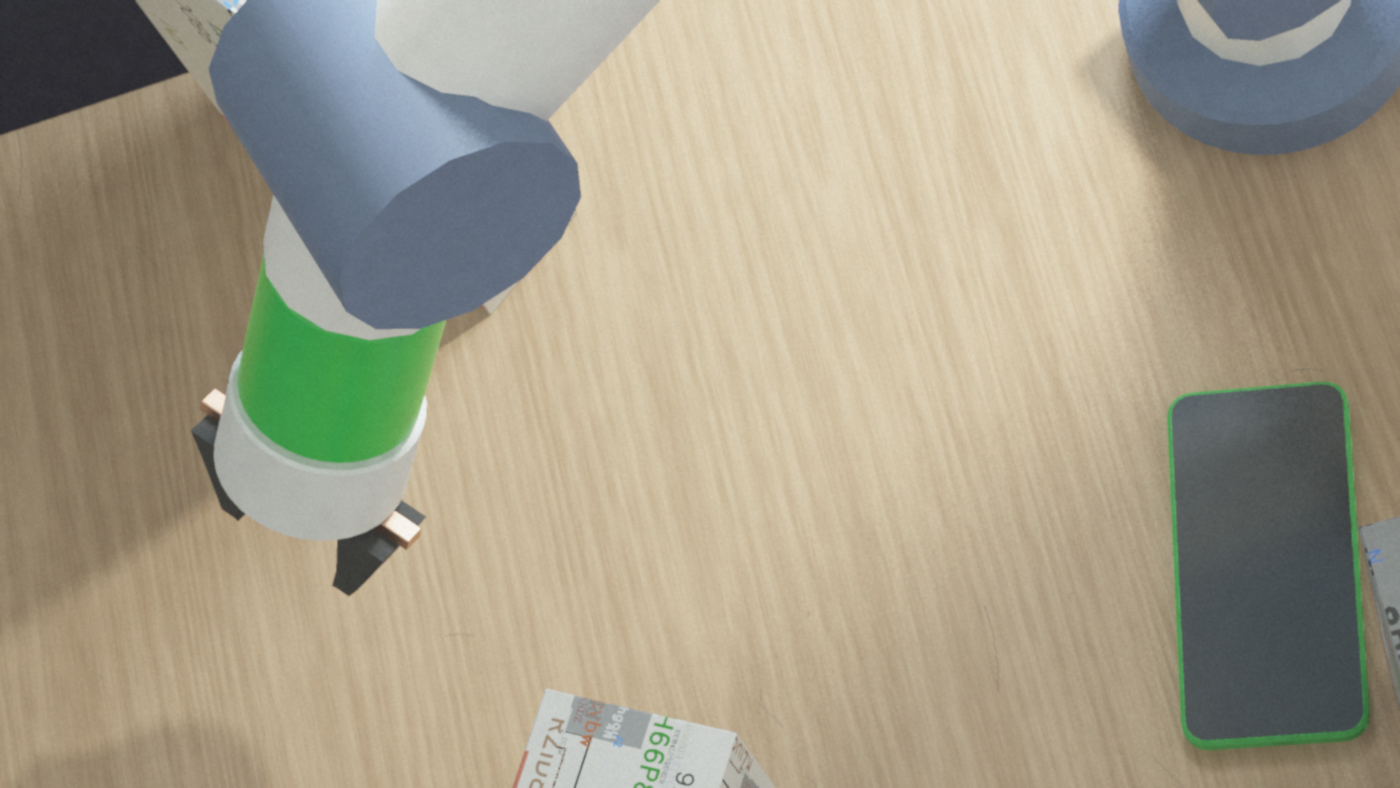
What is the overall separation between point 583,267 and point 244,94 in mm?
341

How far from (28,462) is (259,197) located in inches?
6.14

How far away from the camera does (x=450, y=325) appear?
162.2 cm

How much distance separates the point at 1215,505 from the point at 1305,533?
38 millimetres

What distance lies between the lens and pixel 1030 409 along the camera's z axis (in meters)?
1.542

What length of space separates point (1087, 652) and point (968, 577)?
0.195 ft

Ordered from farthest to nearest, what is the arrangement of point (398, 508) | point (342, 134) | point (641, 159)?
point (641, 159) → point (398, 508) → point (342, 134)

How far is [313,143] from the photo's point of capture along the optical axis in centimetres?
127.1

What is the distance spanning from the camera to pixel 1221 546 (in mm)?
1490

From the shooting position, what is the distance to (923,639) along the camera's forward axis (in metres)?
1.513

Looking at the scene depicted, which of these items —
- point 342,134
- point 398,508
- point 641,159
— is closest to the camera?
point 342,134

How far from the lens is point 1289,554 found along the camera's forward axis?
58.36 inches

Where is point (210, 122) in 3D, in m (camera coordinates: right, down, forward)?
(-0.222, -0.123, 1.693)

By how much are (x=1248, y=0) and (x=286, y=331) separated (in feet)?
1.295

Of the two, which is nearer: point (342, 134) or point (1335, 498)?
point (342, 134)

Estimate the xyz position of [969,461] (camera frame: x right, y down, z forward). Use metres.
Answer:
(0.111, 0.028, 1.539)

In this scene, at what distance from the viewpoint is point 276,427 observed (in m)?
1.390

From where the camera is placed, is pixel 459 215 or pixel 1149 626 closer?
pixel 459 215

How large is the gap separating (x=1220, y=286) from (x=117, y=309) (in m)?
0.489

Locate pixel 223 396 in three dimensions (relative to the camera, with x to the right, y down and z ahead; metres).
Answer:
(-0.187, 0.001, 1.465)

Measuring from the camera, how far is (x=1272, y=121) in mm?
1533

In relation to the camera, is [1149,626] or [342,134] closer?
[342,134]

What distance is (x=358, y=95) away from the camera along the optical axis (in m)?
1.266
